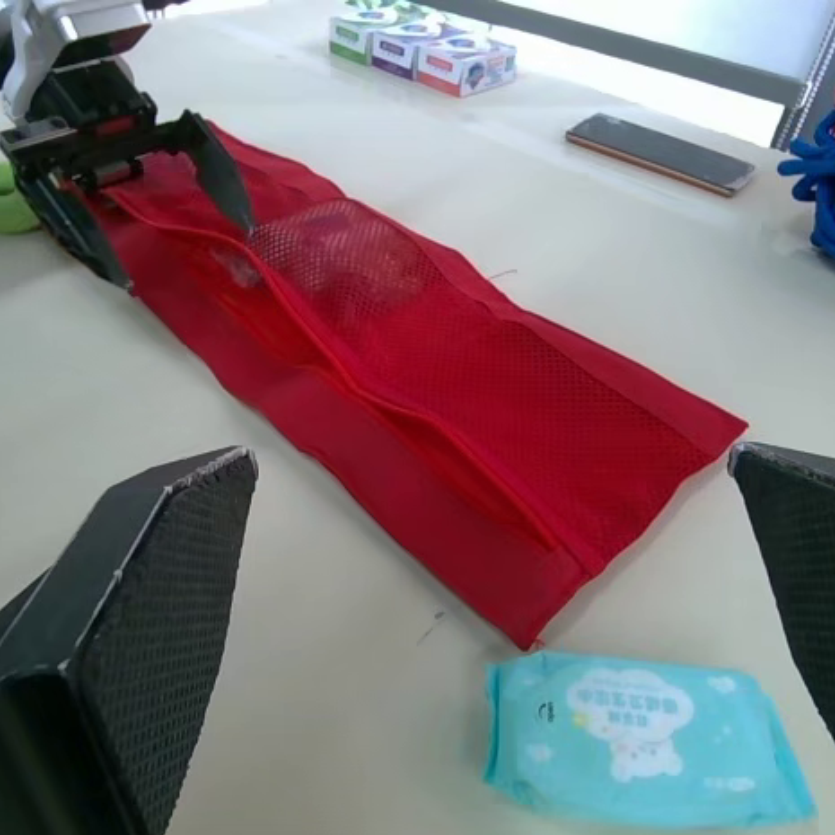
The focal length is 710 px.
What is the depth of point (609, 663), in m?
0.231
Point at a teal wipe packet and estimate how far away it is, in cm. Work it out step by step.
Position in the image: (641, 744)
Edge pixels: (643, 824), (659, 665)
Apparent size = √((659 - 643)² + (824 - 665)²) = 160 px
Actual size ≈ 4.8 cm
Distance from the camera = focal length · actual size / apparent size = 710 · 4.8 / 160 = 21.3 cm
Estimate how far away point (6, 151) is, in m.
0.357
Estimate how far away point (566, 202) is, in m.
0.529
